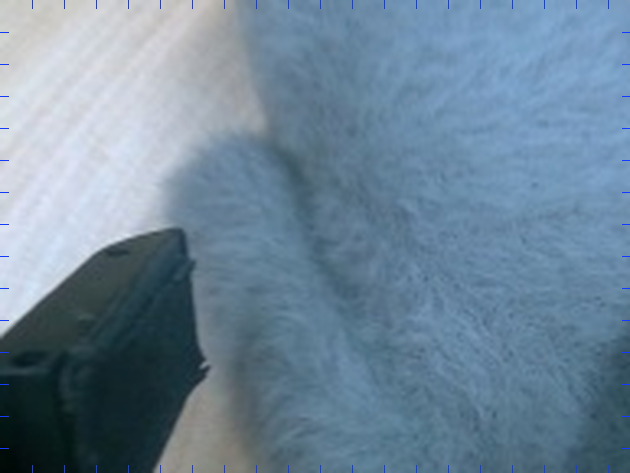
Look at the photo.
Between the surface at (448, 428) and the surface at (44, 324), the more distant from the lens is the surface at (448, 428).
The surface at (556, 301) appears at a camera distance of 0.12 m.
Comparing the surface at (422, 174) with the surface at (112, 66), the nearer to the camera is the surface at (422, 174).
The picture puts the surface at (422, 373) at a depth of 0.12 m.
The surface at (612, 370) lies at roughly 0.11 m from the camera.
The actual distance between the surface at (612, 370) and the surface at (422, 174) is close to 0.05 m.
